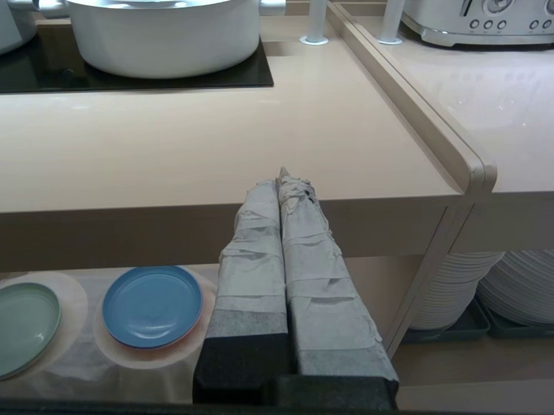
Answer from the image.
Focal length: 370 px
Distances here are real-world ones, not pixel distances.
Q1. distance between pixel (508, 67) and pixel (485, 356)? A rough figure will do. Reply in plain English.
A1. About 23 inches apart.

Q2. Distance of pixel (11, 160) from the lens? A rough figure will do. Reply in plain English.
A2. It's about 15 inches away.

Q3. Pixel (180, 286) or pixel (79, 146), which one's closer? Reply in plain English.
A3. Pixel (79, 146) is the nearer one.

